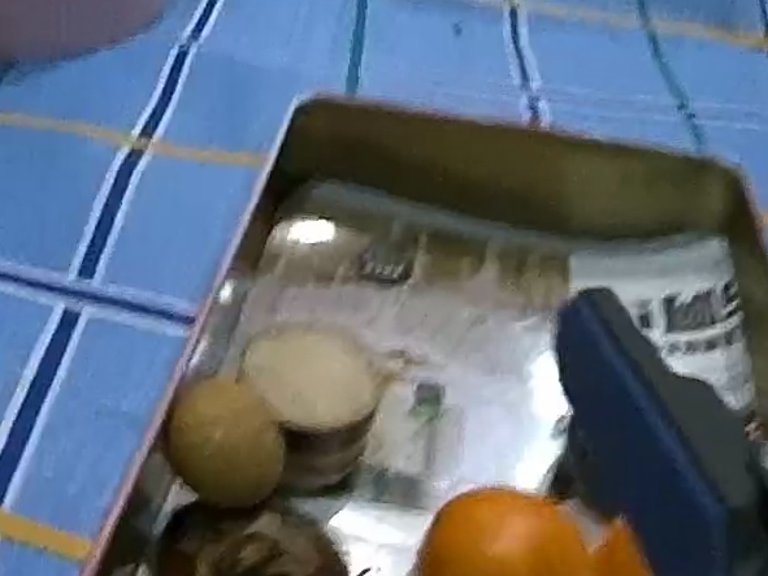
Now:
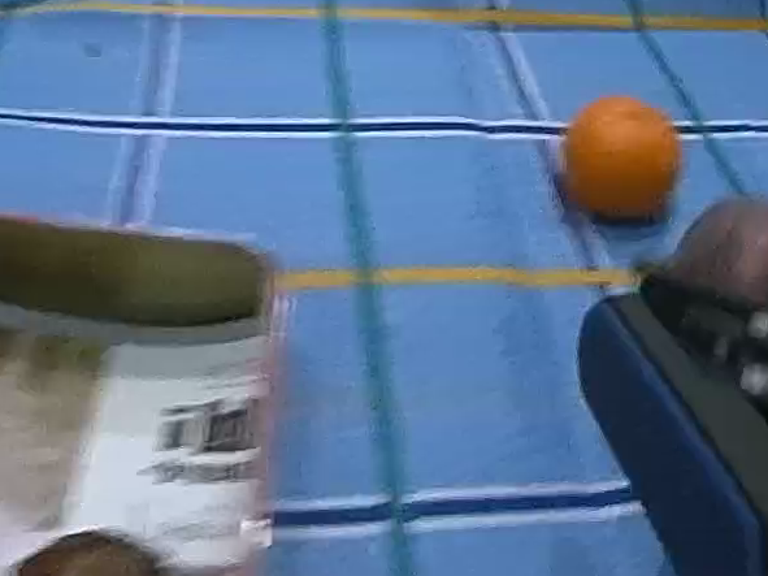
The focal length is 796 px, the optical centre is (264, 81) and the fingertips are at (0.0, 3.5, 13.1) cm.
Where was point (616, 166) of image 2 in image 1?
out of view
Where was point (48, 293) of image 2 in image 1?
[510, 208]
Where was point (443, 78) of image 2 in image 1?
[749, 84]
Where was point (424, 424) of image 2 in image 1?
out of view
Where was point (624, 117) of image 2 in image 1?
out of view
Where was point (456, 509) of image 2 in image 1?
out of view
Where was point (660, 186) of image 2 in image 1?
out of view
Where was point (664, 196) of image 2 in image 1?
out of view
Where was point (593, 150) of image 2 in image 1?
out of view
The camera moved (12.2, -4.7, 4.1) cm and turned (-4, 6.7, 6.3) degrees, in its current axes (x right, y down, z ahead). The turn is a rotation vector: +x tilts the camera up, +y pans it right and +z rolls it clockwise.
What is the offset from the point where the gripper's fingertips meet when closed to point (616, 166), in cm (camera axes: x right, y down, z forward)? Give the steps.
In image 1: out of view, so can't triangulate
Depth by eye ≈ 25.4 cm
Right of the camera ≈ 12.1 cm
Down from the camera ≈ 2.9 cm
From the fingertips = (right, down, depth) - fingertips = (12.1, 2.9, 25.4) - (0.0, 3.5, 13.1) = (12.1, -0.6, 12.3) cm
Between the fingers? no
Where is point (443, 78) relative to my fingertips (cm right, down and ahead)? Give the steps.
In image 1: (749, 84)
Lens distortion: too large to triangulate
Depth by eye ≈ 33.1 cm
Right of the camera ≈ 7.6 cm
Down from the camera ≈ -0.1 cm
From the fingertips = (right, down, depth) - fingertips = (7.6, -0.1, 33.1) - (0.0, 3.5, 13.1) = (7.6, -3.6, 20.0) cm
Between the fingers? no
